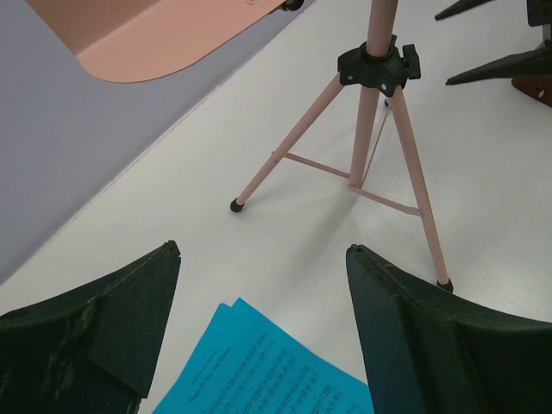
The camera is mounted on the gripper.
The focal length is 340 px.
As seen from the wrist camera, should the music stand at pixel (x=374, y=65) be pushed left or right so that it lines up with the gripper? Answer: Left
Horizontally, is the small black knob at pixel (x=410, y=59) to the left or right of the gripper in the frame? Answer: Right
